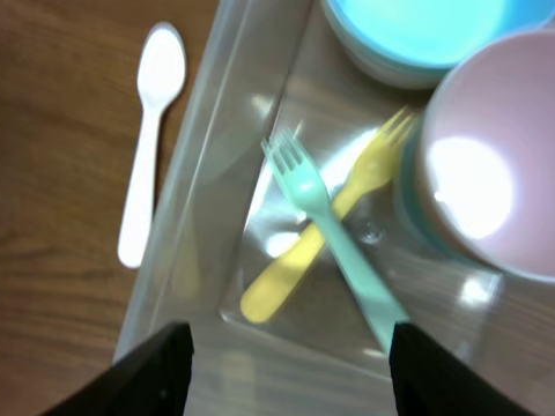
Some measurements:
Of point (505,89) and point (288,133), which has the smaller depth? Format: JSON
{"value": "point (505,89)"}
Point (73,72) is how far from the camera? [centimetres] Format: JSON
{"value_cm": 27.2}
depth of point (97,356)
[centimetres] Format: JSON
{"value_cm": 25.7}
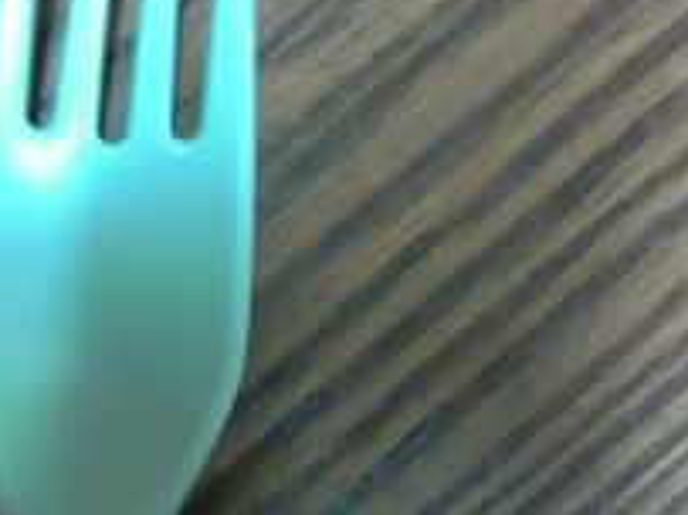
Point (313,418) is how far from the camera? [centimetres] Format: JSON
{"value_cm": 10.1}
depth of point (49,130)
[centimetres] Format: JSON
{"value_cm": 9.3}
